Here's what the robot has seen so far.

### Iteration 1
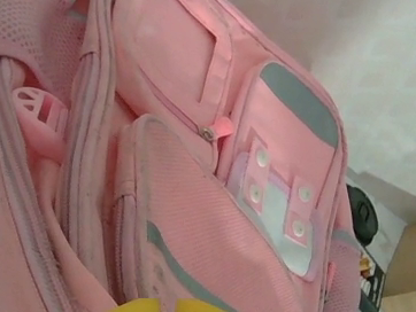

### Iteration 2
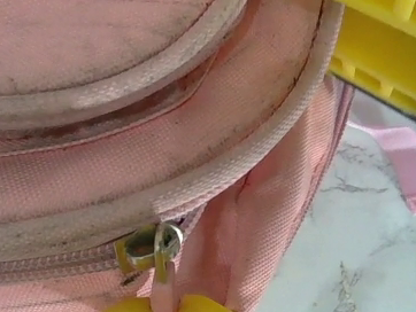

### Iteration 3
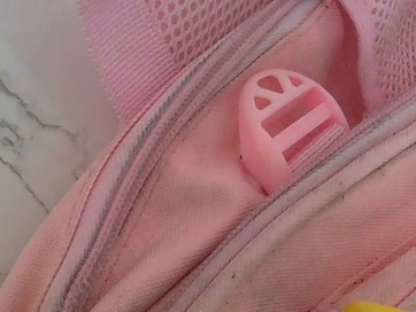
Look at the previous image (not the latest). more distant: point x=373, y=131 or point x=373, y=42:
Point x=373, y=131.
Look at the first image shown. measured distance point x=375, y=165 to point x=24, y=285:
58 centimeters.
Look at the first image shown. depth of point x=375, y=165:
65 centimeters.
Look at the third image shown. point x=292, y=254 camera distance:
10 centimeters.
